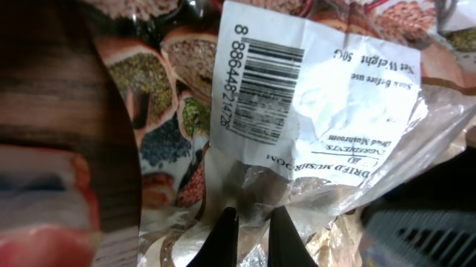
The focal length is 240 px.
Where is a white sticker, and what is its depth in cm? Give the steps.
Pixel: (316, 86)
Opposite edges: (289, 178), (327, 27)
Span in the image = sqrt((327 - 289)^2 + (178 - 27)^2) = 156 px
Actual span: about 4.7 cm
Distance = focal length * actual span / span in the image = 240 * 4.7 / 156 = 7.2 cm
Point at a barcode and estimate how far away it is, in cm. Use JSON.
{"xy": [273, 60], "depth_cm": 6.5}
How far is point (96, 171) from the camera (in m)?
0.069
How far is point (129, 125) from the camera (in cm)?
6.6
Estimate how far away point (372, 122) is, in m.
0.071
